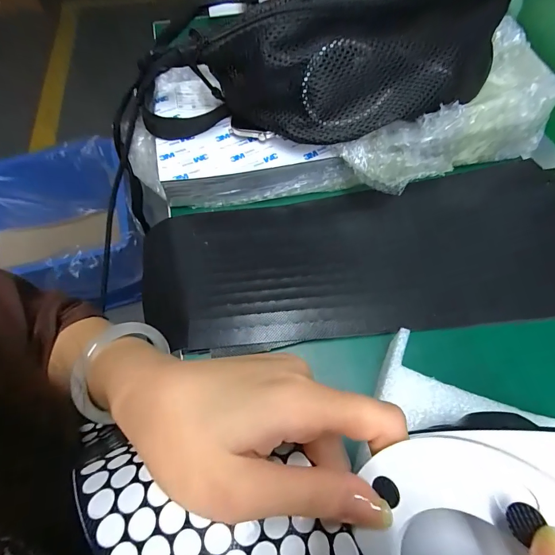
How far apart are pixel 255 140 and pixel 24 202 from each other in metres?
1.12

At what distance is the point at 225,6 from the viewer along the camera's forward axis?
0.29 metres

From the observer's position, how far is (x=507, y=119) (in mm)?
279

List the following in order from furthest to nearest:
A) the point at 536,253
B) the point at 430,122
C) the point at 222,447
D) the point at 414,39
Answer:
the point at 536,253
the point at 430,122
the point at 414,39
the point at 222,447

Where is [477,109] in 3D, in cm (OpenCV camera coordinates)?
(16.3, -13.6, 26.8)

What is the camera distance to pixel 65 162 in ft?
3.33

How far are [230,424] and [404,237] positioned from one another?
0.27m

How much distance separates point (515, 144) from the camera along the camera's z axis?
304 millimetres

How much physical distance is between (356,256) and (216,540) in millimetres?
273

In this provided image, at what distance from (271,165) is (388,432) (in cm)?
22.9

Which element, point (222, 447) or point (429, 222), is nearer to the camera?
point (222, 447)

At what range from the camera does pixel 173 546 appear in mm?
126

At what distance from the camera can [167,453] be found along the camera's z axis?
4.77 inches

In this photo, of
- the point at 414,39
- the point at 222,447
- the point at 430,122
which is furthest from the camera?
the point at 430,122

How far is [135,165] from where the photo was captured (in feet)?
1.06

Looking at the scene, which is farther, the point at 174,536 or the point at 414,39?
the point at 414,39

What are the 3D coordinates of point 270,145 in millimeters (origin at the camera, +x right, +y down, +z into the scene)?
(-6, -114, 293)

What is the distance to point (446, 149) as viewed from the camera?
0.29 m

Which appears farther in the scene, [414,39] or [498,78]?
[498,78]

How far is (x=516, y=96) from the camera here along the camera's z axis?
26.7 cm

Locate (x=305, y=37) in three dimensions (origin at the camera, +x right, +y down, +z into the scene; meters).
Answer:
(0.020, -0.164, 0.229)

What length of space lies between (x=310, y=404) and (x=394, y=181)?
19.9 centimetres

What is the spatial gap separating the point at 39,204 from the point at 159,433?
49.32 inches
